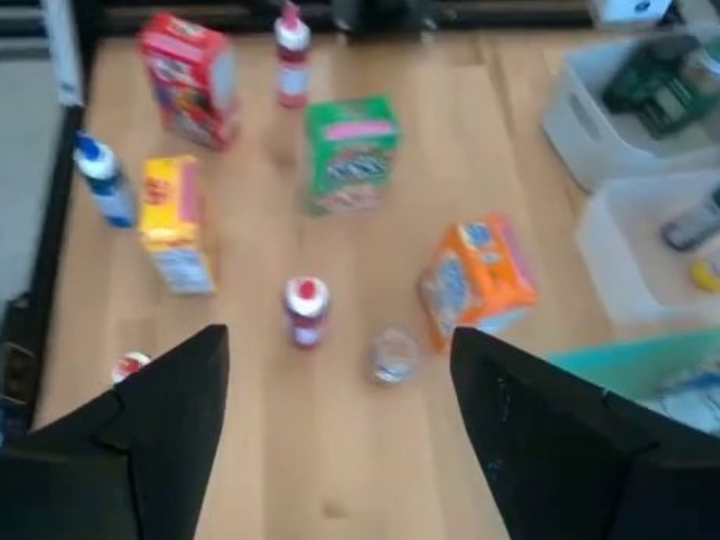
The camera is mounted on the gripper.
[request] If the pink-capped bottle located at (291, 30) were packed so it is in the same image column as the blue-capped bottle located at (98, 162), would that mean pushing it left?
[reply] yes
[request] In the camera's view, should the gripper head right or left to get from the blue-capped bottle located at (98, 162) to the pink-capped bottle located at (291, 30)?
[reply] right
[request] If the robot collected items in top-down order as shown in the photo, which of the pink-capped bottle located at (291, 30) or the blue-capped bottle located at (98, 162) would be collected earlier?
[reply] the pink-capped bottle
